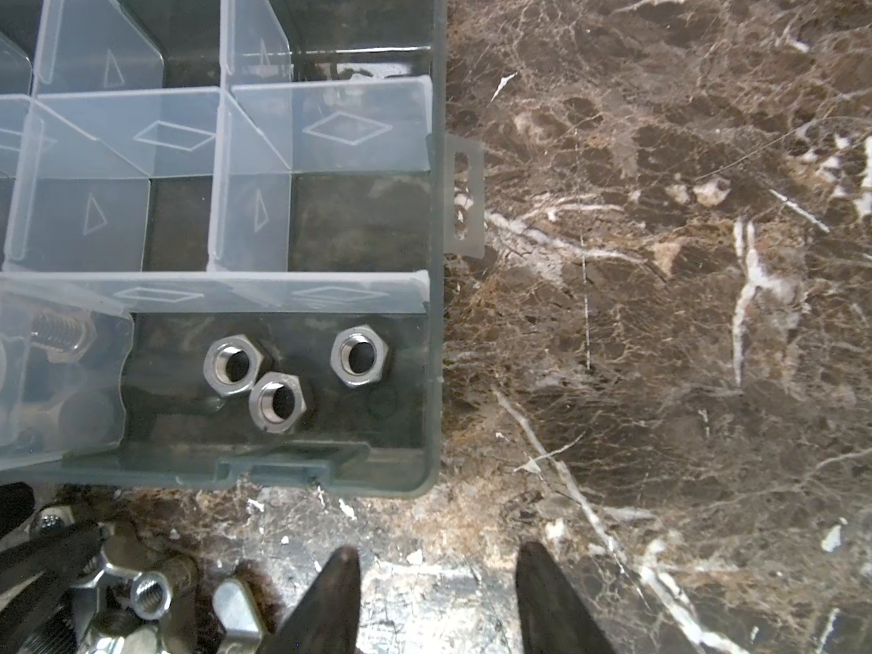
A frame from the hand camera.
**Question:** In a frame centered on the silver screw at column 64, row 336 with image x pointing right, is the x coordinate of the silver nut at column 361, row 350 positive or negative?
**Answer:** positive

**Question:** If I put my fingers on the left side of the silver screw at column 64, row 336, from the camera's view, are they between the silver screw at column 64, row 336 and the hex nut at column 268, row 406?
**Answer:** no

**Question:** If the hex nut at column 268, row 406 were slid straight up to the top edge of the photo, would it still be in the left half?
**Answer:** yes

